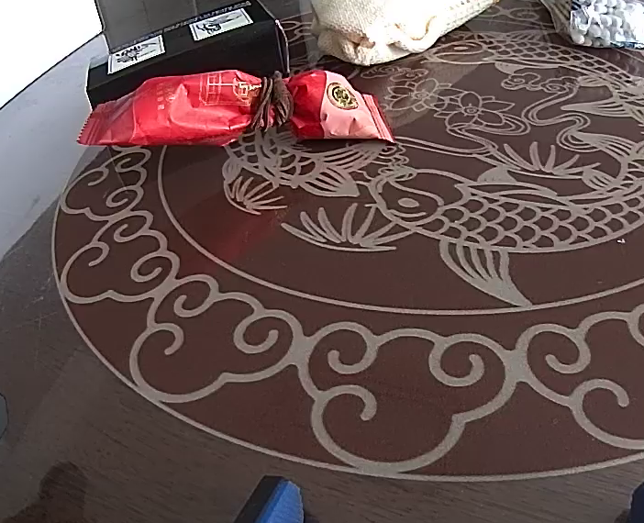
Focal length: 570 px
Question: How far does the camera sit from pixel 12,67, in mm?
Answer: Roughly 390 millimetres from the viewpoint.

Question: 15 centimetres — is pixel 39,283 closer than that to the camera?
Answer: No.

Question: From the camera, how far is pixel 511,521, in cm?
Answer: Depth: 11.0 centimetres.

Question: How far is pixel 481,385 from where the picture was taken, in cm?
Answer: Estimated at 13.7 centimetres.

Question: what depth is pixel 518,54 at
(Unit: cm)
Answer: The depth is 27.5 centimetres.

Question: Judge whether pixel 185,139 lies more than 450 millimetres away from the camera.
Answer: No.

